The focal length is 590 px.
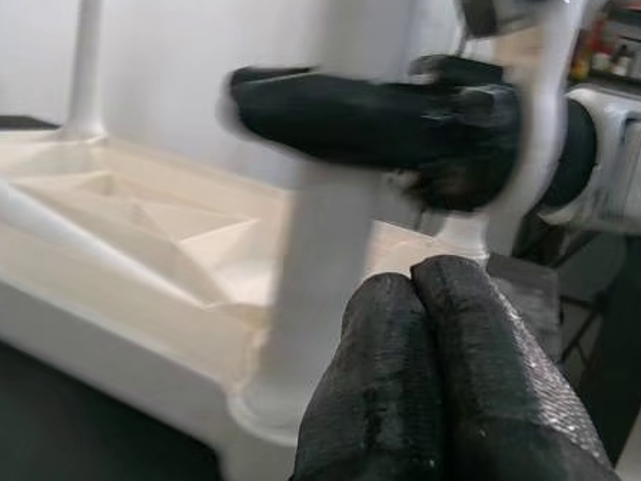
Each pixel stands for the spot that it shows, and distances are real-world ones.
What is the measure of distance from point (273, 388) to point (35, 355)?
14.3cm

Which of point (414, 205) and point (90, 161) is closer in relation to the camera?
point (414, 205)

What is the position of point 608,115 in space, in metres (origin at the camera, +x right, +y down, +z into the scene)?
(0.126, -0.055, 0.241)

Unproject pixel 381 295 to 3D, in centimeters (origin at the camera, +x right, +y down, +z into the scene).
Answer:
(0.9, 0.8, 8.1)

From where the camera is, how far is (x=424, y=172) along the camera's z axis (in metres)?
0.214

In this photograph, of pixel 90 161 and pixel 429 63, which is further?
pixel 90 161

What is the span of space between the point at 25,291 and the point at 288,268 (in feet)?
0.487

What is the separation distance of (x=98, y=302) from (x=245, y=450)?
0.111 metres

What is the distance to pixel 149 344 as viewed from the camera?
28.2 centimetres

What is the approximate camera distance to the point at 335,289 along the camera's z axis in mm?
238

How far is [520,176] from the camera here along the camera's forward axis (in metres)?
0.217

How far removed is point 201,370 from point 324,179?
4.34 inches

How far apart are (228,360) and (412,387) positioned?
0.222 m

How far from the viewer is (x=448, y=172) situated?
21.5cm

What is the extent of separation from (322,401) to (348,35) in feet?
0.563

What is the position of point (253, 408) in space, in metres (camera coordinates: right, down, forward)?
(-0.028, 0.072, 0.254)

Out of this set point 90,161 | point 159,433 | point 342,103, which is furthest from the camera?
point 90,161

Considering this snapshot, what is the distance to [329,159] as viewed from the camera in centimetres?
21.1

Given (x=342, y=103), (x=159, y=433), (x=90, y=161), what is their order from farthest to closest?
(x=90, y=161) → (x=159, y=433) → (x=342, y=103)

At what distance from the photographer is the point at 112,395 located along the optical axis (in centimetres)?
30.0

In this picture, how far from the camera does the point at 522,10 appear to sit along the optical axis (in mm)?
199

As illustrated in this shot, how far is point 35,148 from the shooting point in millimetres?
573

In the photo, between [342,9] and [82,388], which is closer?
[342,9]
